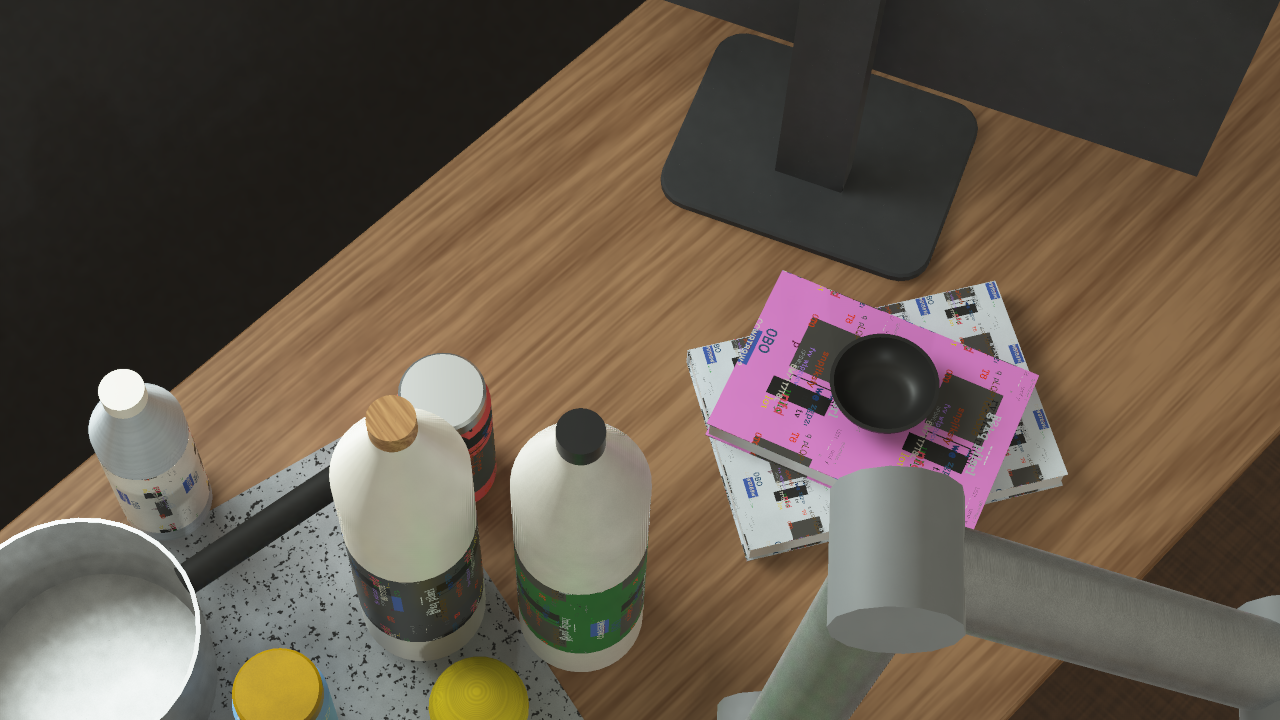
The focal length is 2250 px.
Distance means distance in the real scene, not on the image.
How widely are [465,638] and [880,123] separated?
1.748ft

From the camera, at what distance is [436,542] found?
1399 mm

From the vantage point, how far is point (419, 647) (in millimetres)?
1558

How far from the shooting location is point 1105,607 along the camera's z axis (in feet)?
3.614

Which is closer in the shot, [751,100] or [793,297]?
[793,297]

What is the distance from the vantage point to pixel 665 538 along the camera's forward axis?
163.0 cm

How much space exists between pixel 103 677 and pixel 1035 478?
2.223 ft

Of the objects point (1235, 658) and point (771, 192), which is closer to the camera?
point (1235, 658)

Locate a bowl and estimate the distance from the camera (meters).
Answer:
(884, 383), 1.639 meters

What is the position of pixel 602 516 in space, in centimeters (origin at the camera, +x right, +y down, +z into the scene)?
(-2.3, 9.5, 136.2)

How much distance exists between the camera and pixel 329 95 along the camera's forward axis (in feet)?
6.438

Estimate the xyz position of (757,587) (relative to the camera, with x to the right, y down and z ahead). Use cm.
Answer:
(8.4, 16.3, 161.5)

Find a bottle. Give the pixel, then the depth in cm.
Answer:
(149, 456), 150.1 cm

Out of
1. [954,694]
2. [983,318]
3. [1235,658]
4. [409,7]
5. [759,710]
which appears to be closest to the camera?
[1235,658]

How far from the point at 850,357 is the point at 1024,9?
28.2 cm

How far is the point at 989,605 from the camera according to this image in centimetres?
106.7

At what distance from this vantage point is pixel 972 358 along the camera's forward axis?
1.654 metres

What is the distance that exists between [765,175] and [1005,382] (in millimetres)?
258

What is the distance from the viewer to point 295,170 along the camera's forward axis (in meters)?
2.007
